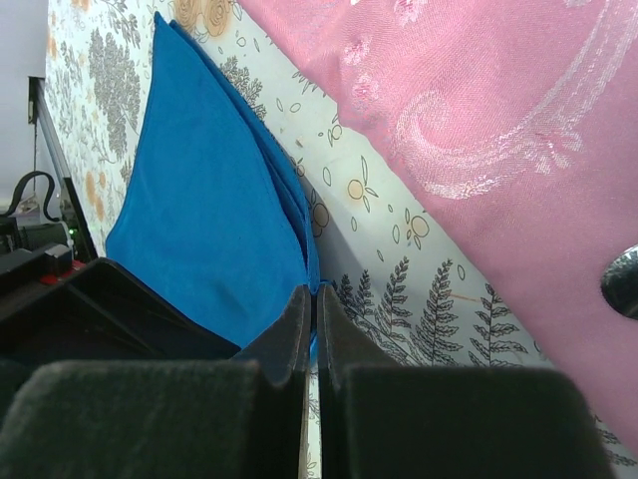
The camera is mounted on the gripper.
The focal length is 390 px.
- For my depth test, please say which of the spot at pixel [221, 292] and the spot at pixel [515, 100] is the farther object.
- The spot at pixel [221, 292].
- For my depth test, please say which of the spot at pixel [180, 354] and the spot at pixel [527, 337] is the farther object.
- The spot at pixel [180, 354].
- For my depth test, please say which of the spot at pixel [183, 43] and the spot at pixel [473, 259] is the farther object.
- The spot at pixel [183, 43].
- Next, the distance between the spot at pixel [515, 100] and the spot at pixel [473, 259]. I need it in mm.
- 48 mm.
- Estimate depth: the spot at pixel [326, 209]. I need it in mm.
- 177 mm.
